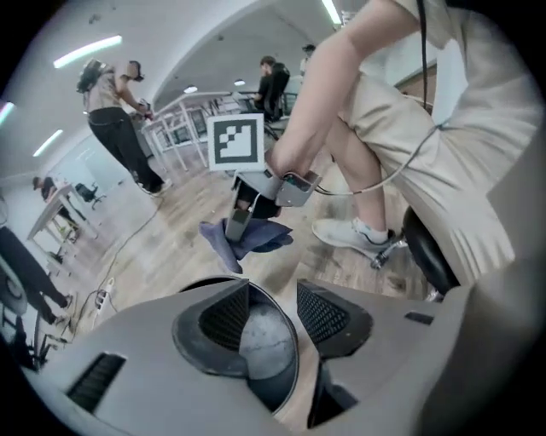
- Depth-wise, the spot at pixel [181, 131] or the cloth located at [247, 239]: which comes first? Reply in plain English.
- Comparing the spot at pixel [181, 131] with the cloth located at [247, 239], the nearer to the camera is the cloth located at [247, 239].
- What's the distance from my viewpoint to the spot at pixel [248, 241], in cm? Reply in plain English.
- From the viewpoint of this photo, the spot at pixel [248, 241] is 22.5 cm away.
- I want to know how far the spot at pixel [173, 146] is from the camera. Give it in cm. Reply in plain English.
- From the lens, the spot at pixel [173, 146] is about 115.0 cm away.
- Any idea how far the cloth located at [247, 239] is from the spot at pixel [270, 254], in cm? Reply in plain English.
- The Euclidean distance from the cloth located at [247, 239] to the spot at pixel [270, 254] measures 29.1 cm.
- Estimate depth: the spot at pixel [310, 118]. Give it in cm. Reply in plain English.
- The z-distance from the camera to the spot at pixel [310, 118] is 15.7 cm.
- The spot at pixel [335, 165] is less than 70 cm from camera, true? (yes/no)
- no
